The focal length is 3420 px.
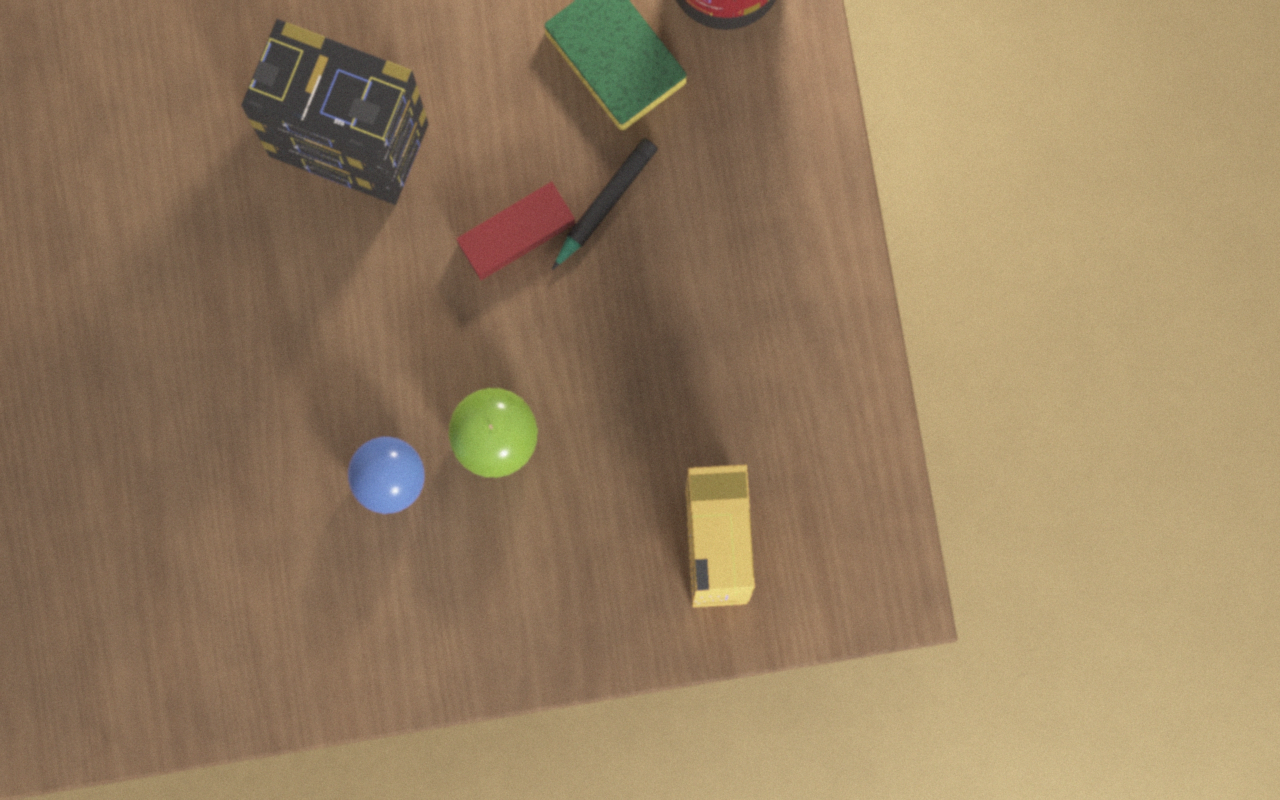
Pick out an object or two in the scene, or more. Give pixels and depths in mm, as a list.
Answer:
- box [336, 111]: 2417 mm
- block [516, 230]: 2571 mm

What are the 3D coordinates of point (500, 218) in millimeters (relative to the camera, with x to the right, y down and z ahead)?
(-105, -137, 2572)

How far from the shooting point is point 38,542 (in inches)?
100.98

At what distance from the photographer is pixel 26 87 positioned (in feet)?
8.561

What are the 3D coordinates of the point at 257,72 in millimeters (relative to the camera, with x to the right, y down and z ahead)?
(-271, -232, 2421)

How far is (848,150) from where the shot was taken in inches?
102.46

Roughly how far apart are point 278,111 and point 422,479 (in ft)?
0.997

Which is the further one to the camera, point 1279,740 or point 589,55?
point 1279,740

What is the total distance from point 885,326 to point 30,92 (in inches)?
26.60

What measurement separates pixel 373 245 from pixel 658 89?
24.6 cm

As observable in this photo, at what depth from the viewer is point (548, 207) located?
2573mm

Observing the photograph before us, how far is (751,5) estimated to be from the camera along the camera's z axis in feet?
8.377

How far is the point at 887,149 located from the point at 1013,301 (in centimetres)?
19.5

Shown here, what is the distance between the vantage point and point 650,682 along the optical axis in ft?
8.370

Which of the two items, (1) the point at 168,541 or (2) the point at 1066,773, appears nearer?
(1) the point at 168,541

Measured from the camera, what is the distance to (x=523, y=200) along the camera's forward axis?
2574 mm

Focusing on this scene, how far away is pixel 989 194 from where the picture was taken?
3363mm

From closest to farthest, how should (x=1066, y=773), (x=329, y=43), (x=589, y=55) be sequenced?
(x=329, y=43)
(x=589, y=55)
(x=1066, y=773)
